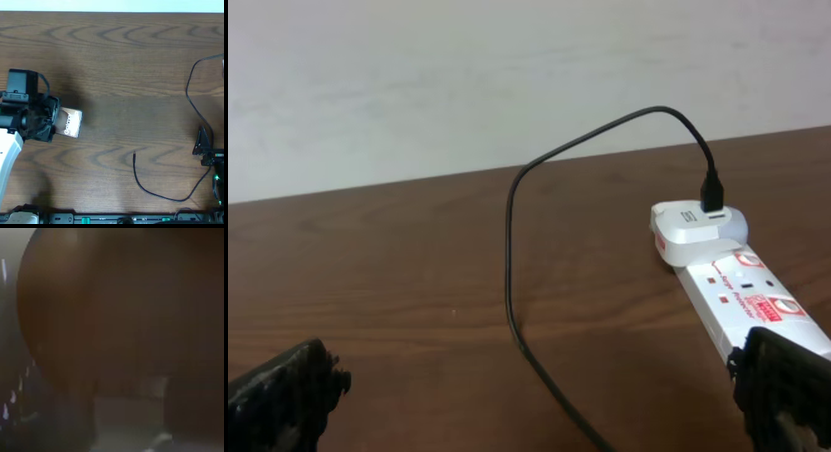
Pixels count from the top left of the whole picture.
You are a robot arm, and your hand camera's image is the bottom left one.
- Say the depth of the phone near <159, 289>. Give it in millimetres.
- 82 millimetres.
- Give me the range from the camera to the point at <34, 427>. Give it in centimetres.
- 9 centimetres.
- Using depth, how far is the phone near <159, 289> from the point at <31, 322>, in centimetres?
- 2 centimetres.
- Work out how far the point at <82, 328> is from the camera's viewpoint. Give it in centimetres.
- 9 centimetres.
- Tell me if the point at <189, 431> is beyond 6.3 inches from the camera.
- No.
